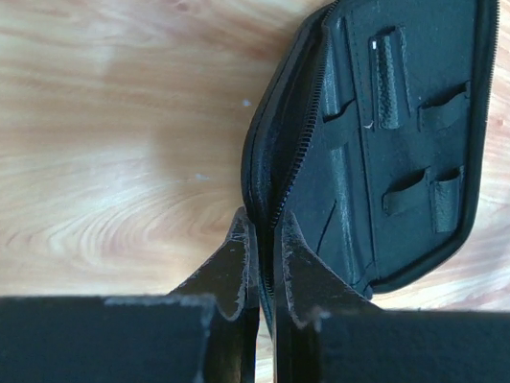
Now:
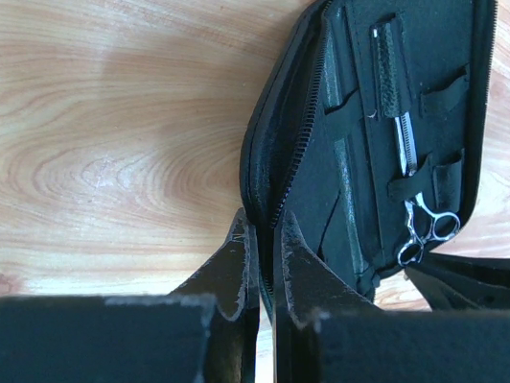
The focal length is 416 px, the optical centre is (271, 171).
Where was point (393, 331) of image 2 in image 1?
on the gripper
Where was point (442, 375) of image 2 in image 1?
on the gripper
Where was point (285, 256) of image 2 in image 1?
on the gripper
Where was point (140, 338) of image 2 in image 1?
on the gripper
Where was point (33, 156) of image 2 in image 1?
out of view
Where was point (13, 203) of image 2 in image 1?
out of view
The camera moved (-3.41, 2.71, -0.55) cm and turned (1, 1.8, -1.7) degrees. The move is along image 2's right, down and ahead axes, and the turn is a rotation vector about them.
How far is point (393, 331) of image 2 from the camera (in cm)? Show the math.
Same point in image 1: it moves with the camera, so can't triangulate
Depth by eye ≈ 3.3 cm
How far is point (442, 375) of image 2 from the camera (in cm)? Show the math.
Same point in image 1: it moves with the camera, so can't triangulate
Depth by eye ≈ 3.1 cm
